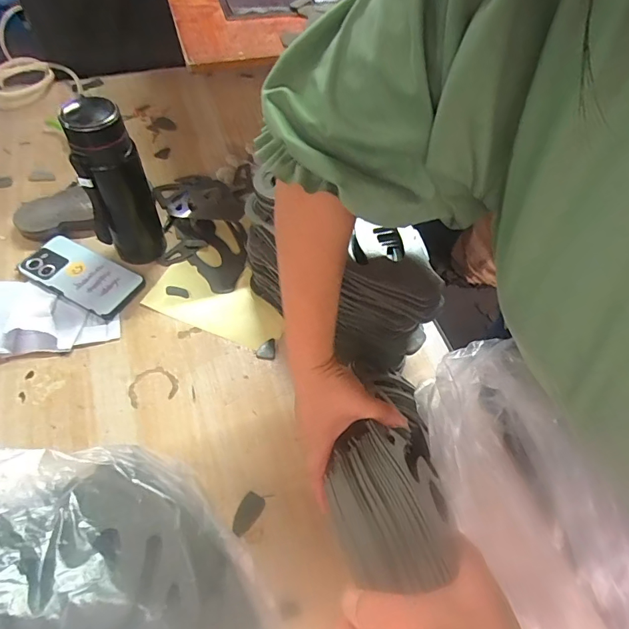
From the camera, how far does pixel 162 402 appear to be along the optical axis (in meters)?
0.531

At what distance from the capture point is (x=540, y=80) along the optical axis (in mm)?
206

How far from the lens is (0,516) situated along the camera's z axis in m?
0.327

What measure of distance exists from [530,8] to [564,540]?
43.9 centimetres

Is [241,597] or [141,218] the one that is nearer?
[241,597]

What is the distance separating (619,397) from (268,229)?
37.1cm

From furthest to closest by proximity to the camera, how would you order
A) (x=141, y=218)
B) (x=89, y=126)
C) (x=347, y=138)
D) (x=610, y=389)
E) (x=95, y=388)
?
(x=141, y=218) > (x=95, y=388) > (x=89, y=126) > (x=347, y=138) > (x=610, y=389)

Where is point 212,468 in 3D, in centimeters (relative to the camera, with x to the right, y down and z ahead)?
(-11.6, 17.5, 48.9)

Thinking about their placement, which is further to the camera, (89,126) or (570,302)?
(89,126)

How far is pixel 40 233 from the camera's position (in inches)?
25.95

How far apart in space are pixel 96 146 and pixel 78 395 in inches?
11.69

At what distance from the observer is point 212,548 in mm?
347

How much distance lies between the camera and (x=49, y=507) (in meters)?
0.341

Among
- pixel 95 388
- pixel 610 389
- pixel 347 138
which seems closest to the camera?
pixel 610 389

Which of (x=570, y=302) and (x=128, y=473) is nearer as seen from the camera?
(x=570, y=302)

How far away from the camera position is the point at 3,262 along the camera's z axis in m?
0.641

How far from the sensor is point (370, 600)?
28.7cm

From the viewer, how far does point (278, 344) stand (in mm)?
581

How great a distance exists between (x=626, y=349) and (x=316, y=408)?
0.245 m

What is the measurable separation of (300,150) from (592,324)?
216 mm

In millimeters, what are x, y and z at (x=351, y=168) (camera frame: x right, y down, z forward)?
(27, -105, 309)

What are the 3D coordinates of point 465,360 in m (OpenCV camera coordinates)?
(0.160, 0.049, 0.455)
